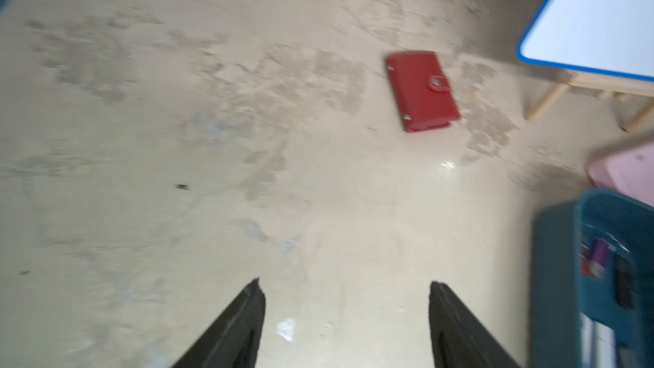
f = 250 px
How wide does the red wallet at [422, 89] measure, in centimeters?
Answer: 7.8 cm
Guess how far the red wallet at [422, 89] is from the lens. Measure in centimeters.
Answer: 33.8 cm
